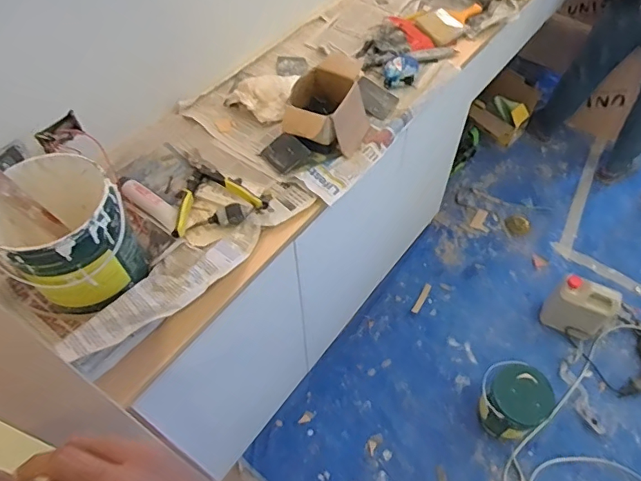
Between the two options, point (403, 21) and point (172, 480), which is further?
point (403, 21)

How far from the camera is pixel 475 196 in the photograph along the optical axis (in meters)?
2.121

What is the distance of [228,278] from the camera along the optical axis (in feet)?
2.726

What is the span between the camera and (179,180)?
38.07 inches

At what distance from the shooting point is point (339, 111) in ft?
3.102

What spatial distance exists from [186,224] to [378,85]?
22.37 inches

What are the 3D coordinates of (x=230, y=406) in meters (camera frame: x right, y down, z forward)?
(-0.208, 0.387, 1.134)

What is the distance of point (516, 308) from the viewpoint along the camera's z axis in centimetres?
179.1

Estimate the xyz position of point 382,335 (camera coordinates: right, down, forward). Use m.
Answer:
(0.224, 0.340, 1.718)

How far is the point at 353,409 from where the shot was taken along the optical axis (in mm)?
1575

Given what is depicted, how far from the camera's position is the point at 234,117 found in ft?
3.497

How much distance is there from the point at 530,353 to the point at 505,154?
3.308 feet

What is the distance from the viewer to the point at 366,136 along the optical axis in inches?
40.71

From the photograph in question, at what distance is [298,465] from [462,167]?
144.6cm

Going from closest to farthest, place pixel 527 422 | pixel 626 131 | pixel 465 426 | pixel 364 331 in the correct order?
pixel 527 422
pixel 465 426
pixel 364 331
pixel 626 131

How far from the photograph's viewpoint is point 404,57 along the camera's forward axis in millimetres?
1140

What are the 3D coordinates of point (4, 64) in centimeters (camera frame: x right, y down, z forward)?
(-43.4, -24.2, 68.2)

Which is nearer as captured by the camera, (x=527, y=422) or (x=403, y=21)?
(x=403, y=21)

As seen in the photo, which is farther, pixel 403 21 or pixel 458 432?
pixel 458 432

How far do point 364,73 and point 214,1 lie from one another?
0.462 meters

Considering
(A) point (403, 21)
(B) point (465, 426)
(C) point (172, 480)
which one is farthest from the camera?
(B) point (465, 426)

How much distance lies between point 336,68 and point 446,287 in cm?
109.0

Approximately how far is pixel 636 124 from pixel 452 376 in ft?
4.149
